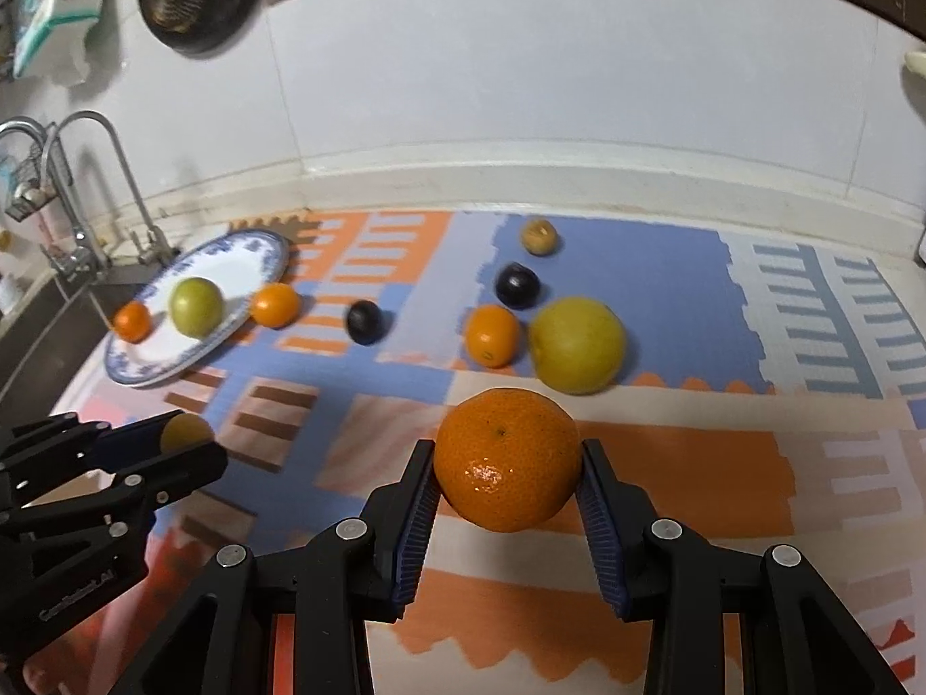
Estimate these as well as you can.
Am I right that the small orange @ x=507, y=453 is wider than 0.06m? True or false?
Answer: False
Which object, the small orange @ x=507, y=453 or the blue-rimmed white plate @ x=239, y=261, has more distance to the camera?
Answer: blue-rimmed white plate
